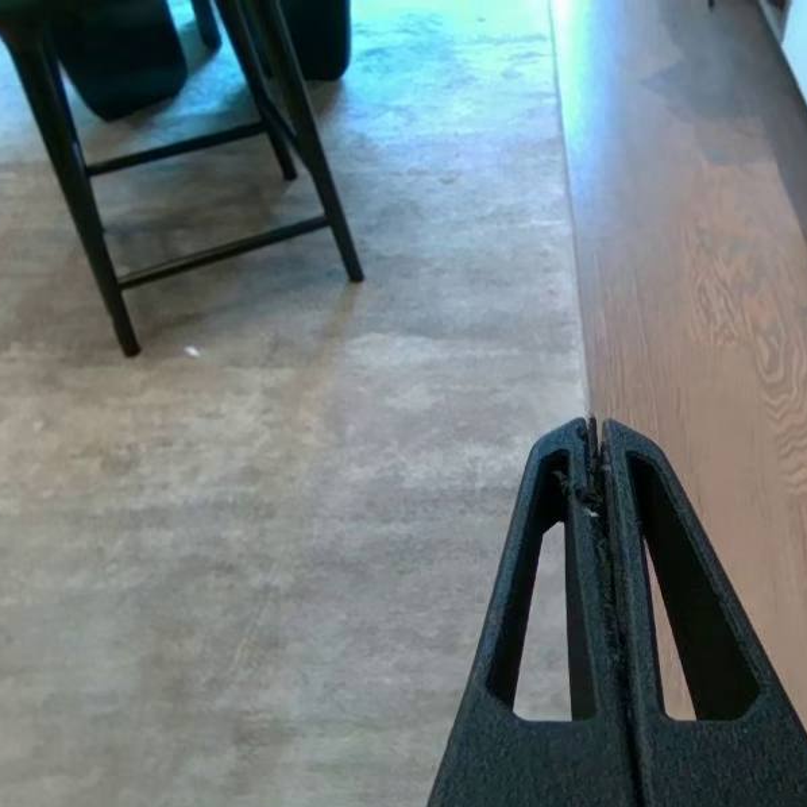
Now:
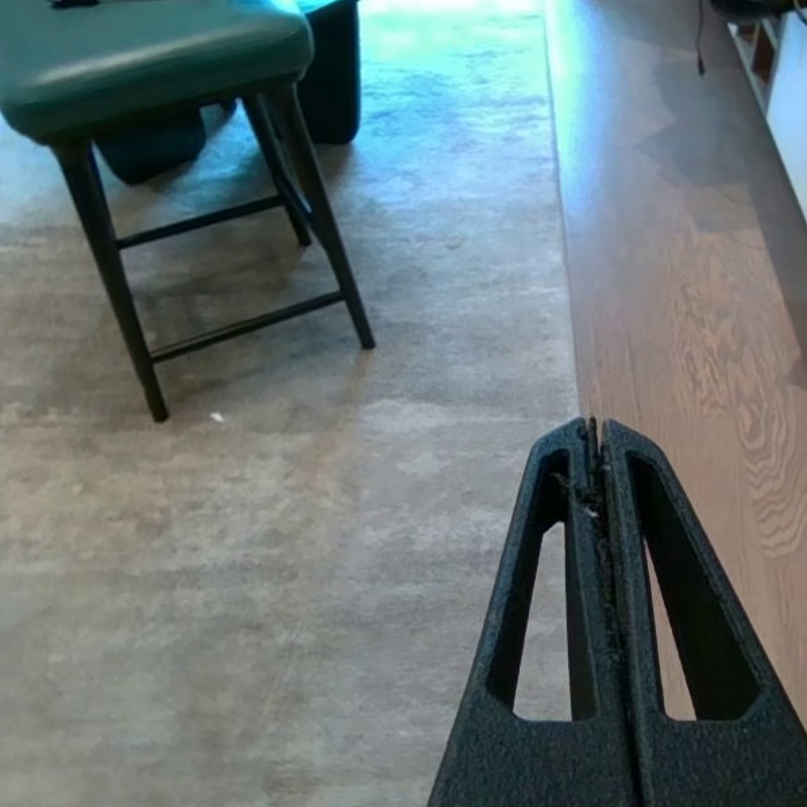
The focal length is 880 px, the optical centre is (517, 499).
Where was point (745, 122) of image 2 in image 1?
[759, 56]
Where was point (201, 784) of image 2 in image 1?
[164, 736]
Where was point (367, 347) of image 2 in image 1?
[355, 280]
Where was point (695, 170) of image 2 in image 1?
[706, 105]
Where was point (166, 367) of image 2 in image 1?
[138, 299]
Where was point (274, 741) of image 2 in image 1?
[245, 689]
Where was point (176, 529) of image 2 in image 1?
[144, 467]
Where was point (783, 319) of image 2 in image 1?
[802, 251]
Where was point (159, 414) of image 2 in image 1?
[130, 349]
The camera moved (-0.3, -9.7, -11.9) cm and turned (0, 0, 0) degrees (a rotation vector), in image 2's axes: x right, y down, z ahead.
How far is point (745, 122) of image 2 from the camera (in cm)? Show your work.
In image 1: (759, 56)
Lens distortion: small
With the camera's turn undone = (759, 56) rotated by (0, 0, 0) degrees = (759, 56)
Shift in y = 56 - 122 = -66 px
Pixels from centre = 56 - 499 = -443 px
Depth = (focal length * move down - pixels from centre * move ahead) / shift = (880 * (-9.7) - (-443) * (-11.9)) / (-66) = (-8536 - 5271.7) / (-66) = -13807.7 / (-66) = 209.2 cm
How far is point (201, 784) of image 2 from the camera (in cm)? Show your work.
In image 1: (164, 736)
Lens distortion: small
With the camera's turn undone = (164, 736) rotated by (0, 0, 0) degrees = (164, 736)
Shift in y = 736 - 784 = -48 px
Pixels from centre = 736 - 499 = 237 px
Depth = (focal length * move down - pixels from centre * move ahead) / shift = (880 * (-9.7) - 237 * (-11.9)) / (-48) = (-8536 - (-2820.3)) / (-48) = -5715.7 / (-48) = 119.1 cm
